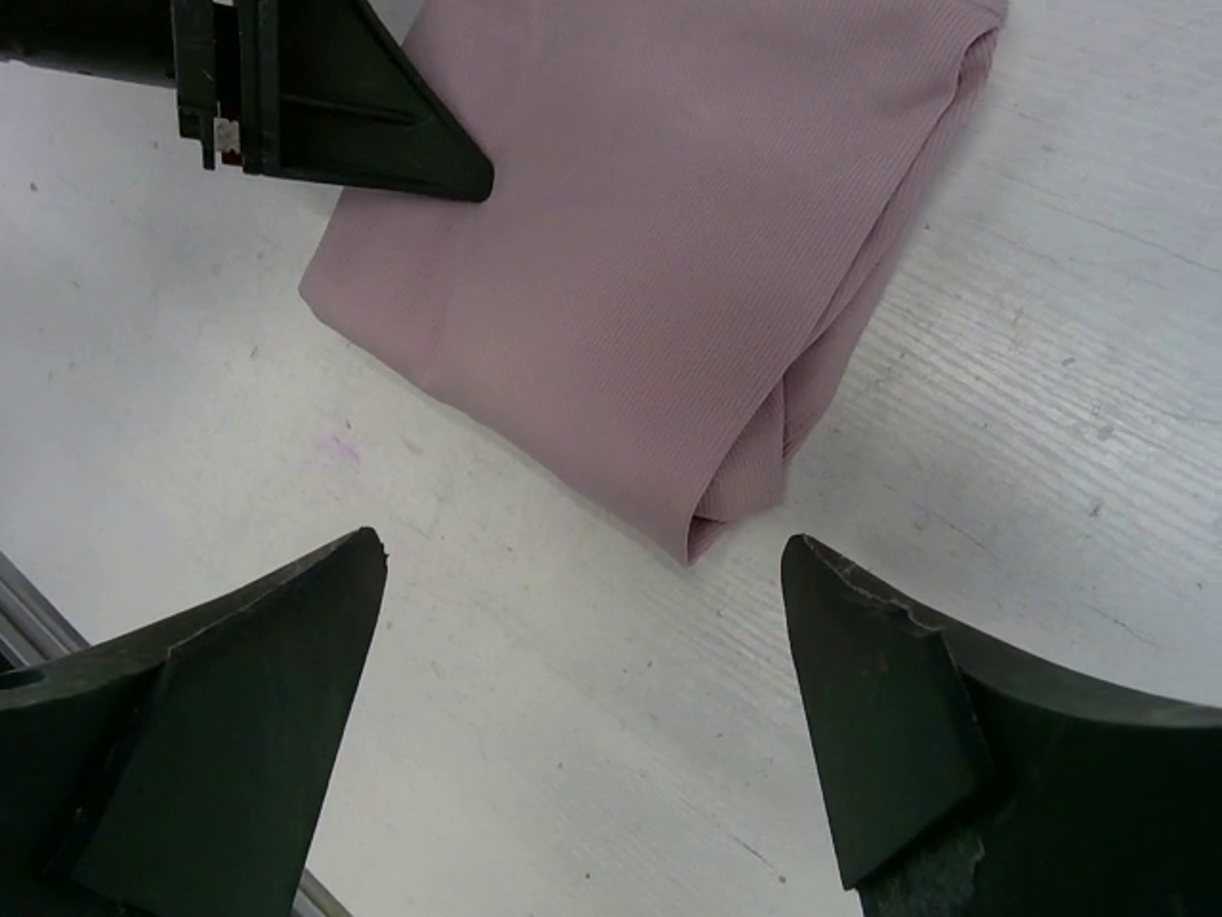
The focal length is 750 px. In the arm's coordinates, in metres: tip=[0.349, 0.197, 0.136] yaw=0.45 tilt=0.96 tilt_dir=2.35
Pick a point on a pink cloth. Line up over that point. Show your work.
Pink cloth: pixel (652, 306)
Spot straight below the gripper: (732, 520)
Error right in the image ≈ -0.024 m
Error up in the image ≈ 0.072 m
Image right, in the arm's axes = (cos(yaw), sin(yaw)) = (cos(0.45), sin(0.45)) = (0.900, 0.435)
Image up, in the arm's axes = (-sin(yaw), cos(yaw)) = (-0.435, 0.900)
Move = error right × image right + error up × image up = -0.024 × (0.900, 0.435) + 0.072 × (-0.435, 0.900) = (-0.053, 0.054) m
New position = tip + move = (0.349, 0.197) + (-0.053, 0.054) = (0.296, 0.251) m
Length of the move = √((-0.053)² + 0.054²) = 0.076 m
Lined up already (within 0.02 m)? 0.076 ≥ 0.02, so no
